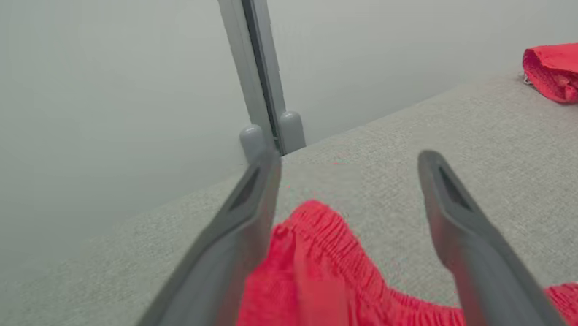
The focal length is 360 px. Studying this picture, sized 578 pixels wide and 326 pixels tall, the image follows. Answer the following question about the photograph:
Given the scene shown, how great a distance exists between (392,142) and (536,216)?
13.9 cm

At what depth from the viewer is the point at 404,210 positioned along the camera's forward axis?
252mm

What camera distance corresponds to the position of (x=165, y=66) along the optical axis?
1.688 ft

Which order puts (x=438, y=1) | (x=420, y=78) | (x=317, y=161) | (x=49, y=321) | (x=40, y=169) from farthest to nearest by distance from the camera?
1. (x=420, y=78)
2. (x=438, y=1)
3. (x=40, y=169)
4. (x=317, y=161)
5. (x=49, y=321)

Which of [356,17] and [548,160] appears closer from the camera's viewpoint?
[548,160]

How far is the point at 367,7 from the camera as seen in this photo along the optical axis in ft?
1.838

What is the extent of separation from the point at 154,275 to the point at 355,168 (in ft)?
0.545

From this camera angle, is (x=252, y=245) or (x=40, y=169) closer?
(x=252, y=245)

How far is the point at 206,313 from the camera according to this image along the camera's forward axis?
0.067 meters

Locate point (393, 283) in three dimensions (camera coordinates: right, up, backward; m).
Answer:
(0.062, -0.071, -0.208)

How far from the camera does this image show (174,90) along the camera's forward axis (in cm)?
53.7

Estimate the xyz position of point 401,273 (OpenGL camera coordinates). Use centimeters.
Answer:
(6.8, -6.7, -21.2)

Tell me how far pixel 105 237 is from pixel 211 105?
0.968 ft

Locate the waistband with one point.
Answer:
(332, 249)

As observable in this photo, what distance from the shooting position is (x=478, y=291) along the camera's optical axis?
0.063 meters

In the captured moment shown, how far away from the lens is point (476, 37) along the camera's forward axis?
67.2 centimetres

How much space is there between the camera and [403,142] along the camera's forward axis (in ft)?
1.058

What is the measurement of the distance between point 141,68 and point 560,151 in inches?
19.56
